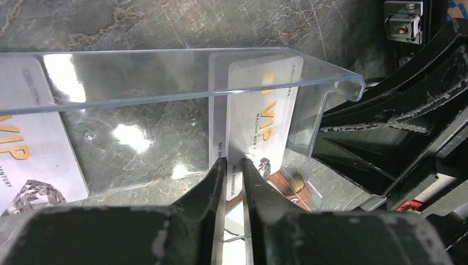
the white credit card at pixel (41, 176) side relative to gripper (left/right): left
